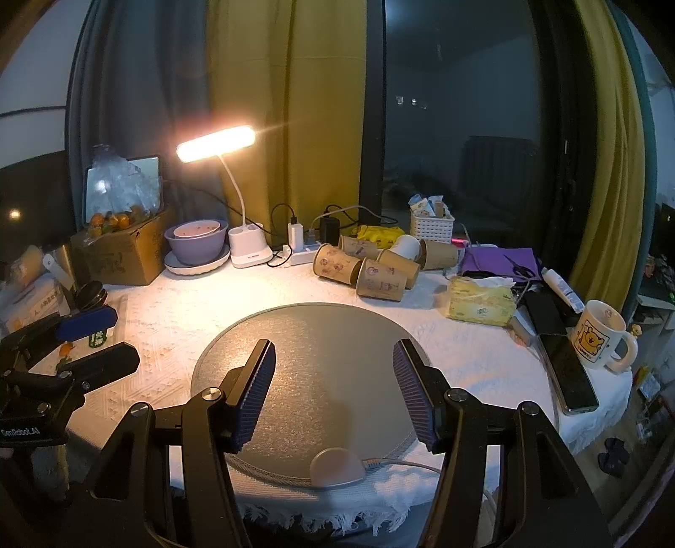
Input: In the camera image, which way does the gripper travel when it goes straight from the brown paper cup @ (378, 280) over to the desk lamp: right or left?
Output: Left.
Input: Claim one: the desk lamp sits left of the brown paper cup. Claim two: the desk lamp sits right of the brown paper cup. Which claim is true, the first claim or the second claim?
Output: The first claim.
